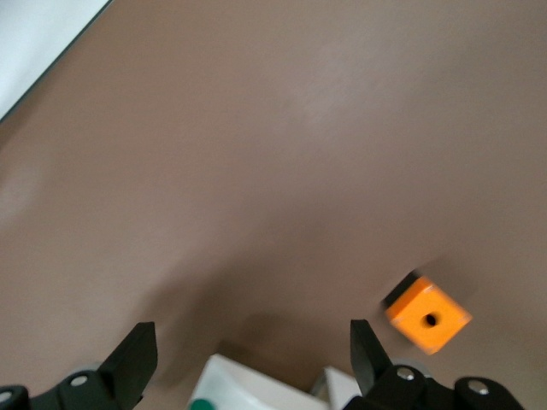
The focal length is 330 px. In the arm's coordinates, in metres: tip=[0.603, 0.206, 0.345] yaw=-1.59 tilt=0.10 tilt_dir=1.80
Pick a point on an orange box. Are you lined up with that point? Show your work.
Orange box: pixel (424, 313)
Going straight down, the gripper lands at: (287, 213)
Error right in the picture ≈ 0.194 m
Error up in the picture ≈ -0.135 m
Picture right, in the arm's axes = (cos(yaw), sin(yaw)) = (cos(-1.59), sin(-1.59)) = (-0.019, -1.000)
Picture up, in the arm's axes = (-sin(yaw), cos(yaw)) = (1.000, -0.019)
Move = error right × picture right + error up × picture up = 0.194 × (-0.019, -1.000) + (-0.135) × (1.000, -0.019) = (-0.139, -0.191) m
Target = tip + move = (0.603, 0.206) + (-0.139, -0.191) = (0.464, 0.015) m
Distance to move = √((-0.139)² + (-0.191)²) = 0.236 m
Lined up (within 0.02 m)? 0.236 ≥ 0.02, so no
